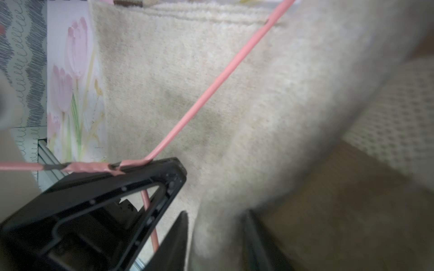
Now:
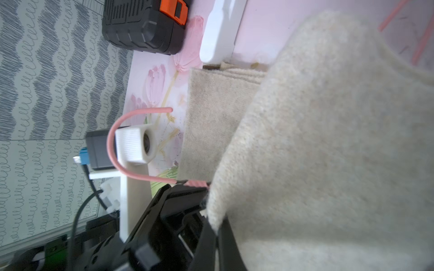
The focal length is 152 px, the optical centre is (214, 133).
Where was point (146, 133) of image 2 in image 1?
moved
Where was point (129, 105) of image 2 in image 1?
[53, 79]
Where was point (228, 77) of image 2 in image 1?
[151, 16]
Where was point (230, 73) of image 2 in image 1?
[156, 10]
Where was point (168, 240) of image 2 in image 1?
moved
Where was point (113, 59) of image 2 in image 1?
[18, 15]
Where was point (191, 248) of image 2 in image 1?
moved
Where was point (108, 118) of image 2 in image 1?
[28, 100]
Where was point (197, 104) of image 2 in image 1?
[113, 61]
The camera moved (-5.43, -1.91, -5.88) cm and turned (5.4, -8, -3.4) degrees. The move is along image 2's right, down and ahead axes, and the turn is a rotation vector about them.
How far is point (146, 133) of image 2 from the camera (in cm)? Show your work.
Same point in image 1: it moved, so can't triangulate
Depth by eye ≈ 13.9 cm
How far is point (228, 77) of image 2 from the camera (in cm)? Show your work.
Same point in image 1: (151, 16)
Lens distortion: small, but non-square pixels can throw off triangulation
Depth by eye ≈ 22.6 cm
